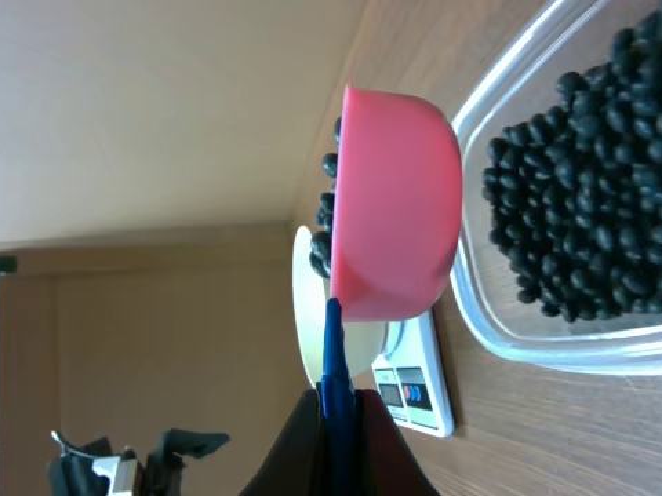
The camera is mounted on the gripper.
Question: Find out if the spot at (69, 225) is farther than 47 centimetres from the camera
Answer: Yes.

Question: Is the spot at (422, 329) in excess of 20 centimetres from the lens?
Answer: Yes.

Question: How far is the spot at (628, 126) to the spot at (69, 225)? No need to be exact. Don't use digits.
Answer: One hundred nineteen centimetres.

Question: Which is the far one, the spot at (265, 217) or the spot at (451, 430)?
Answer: The spot at (265, 217).

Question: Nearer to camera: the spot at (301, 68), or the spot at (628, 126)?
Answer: The spot at (628, 126).

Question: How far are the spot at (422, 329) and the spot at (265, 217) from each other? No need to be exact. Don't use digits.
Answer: Eighty-eight centimetres.

